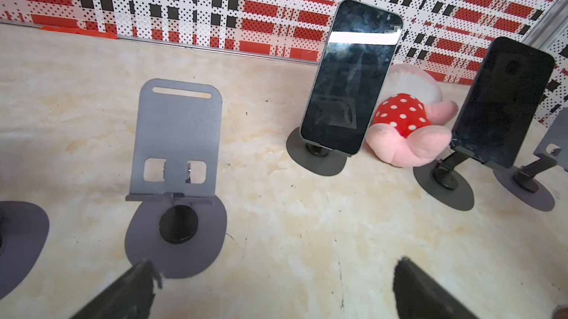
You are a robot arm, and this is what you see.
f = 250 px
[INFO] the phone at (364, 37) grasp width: 7.0 cm
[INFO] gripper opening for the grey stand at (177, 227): 5.8 cm
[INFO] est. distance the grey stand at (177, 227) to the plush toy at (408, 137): 28.1 cm
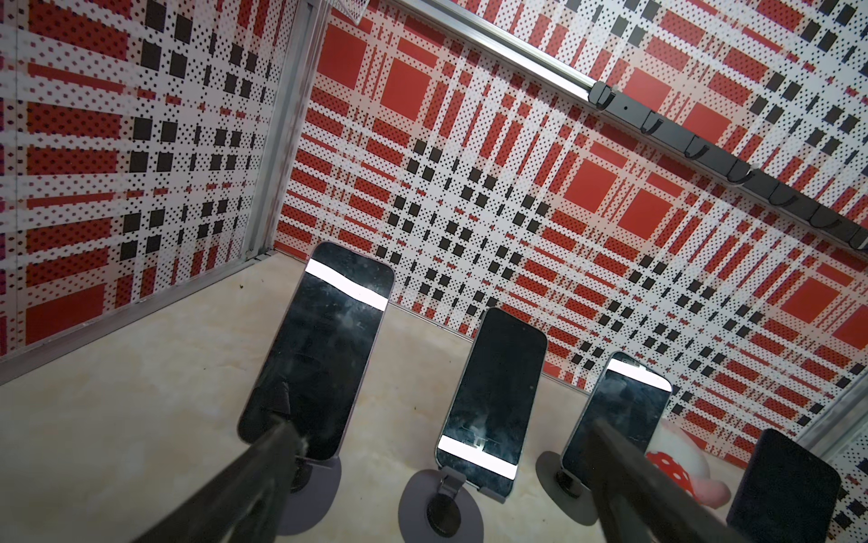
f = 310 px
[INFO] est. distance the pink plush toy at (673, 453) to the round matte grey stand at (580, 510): 17.1 cm
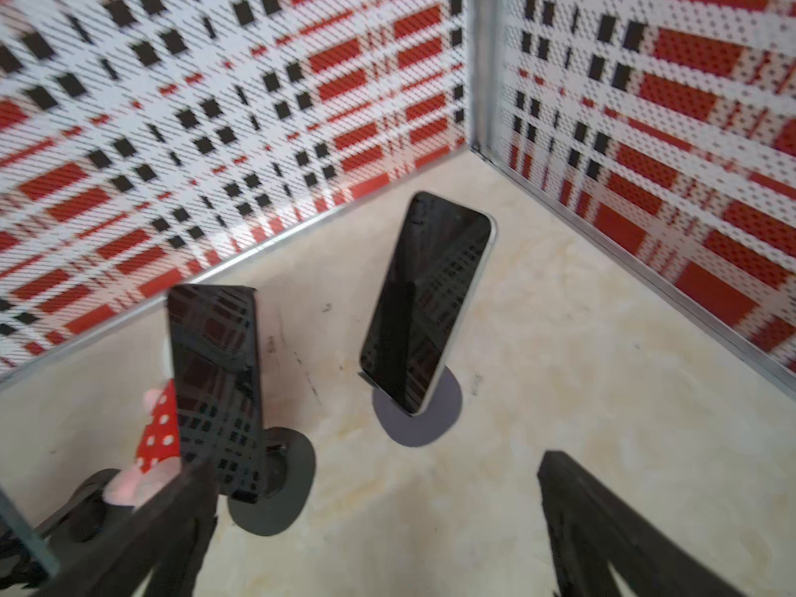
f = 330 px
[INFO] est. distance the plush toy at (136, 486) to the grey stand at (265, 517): 10.4 cm
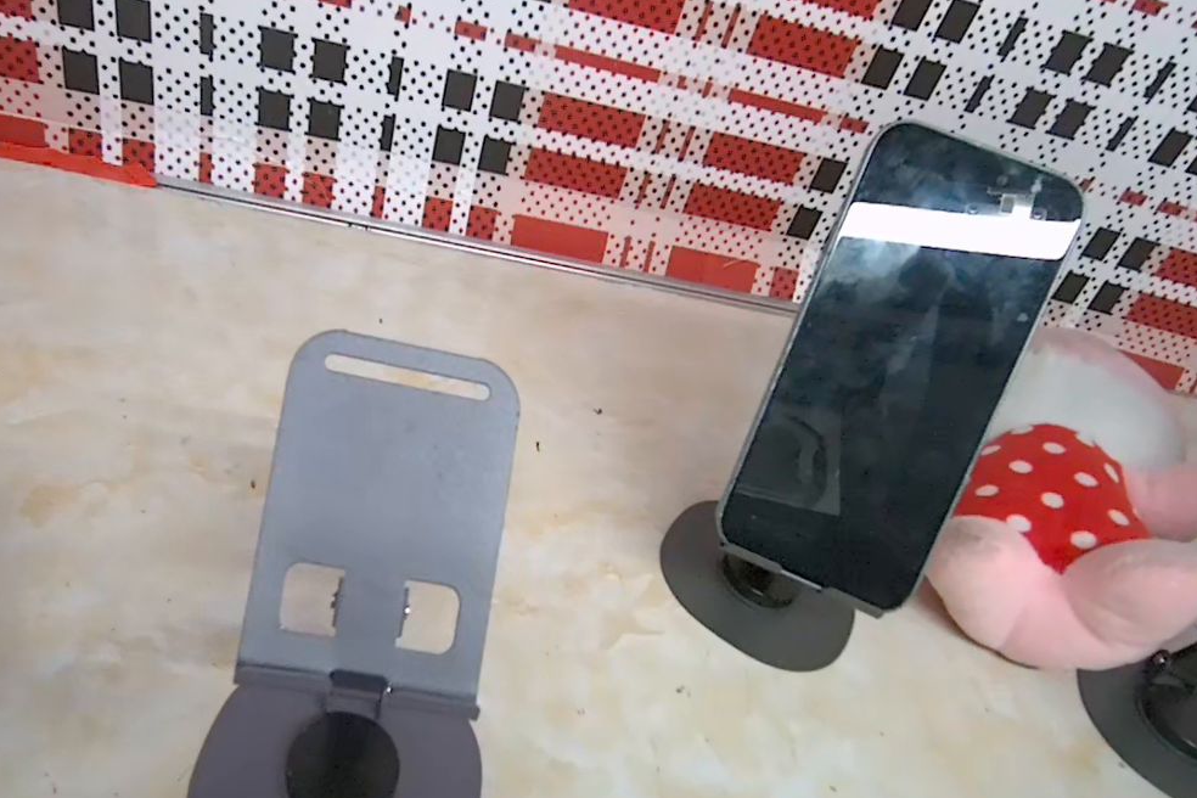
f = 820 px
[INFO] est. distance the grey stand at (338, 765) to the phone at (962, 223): 25.6 cm
